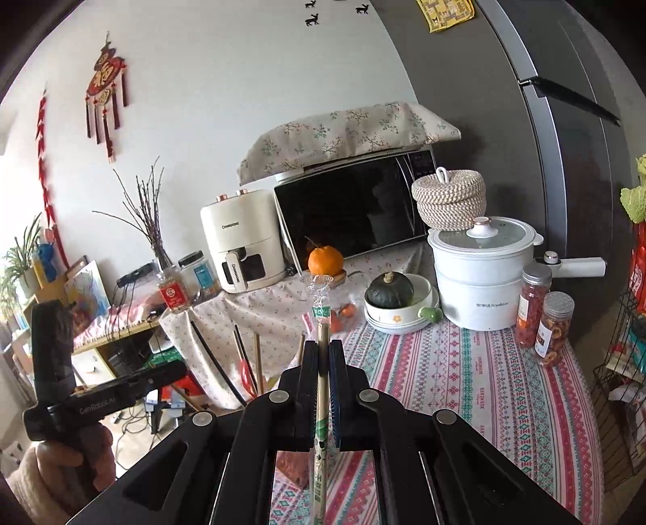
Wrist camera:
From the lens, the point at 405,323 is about 477 mm away.
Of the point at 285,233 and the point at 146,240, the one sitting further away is the point at 146,240.
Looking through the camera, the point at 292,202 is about 603 mm away.
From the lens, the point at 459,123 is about 598 mm away.
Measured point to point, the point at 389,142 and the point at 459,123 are 325 mm apart.
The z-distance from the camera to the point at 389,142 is 543 mm.
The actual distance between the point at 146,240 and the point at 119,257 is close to 207 mm.
